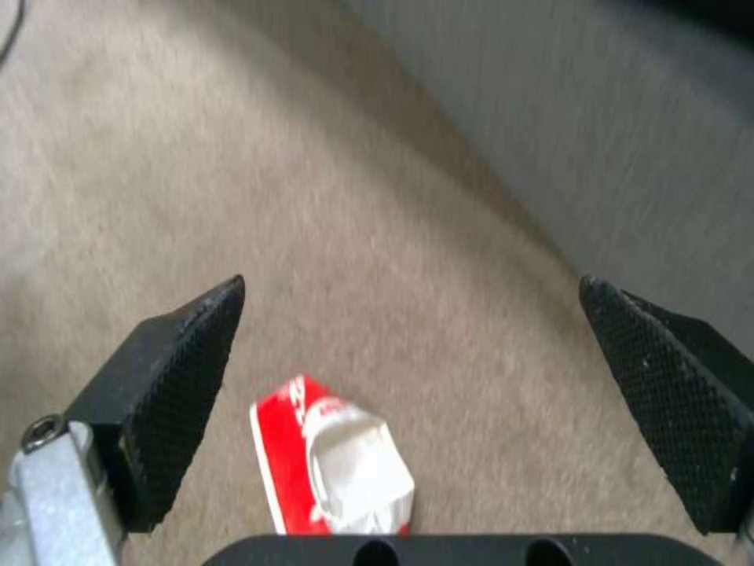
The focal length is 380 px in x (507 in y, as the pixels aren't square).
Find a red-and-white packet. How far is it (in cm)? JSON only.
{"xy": [336, 476], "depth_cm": 27.6}
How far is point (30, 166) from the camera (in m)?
0.464
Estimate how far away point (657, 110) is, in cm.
23.1
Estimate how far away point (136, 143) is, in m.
0.450
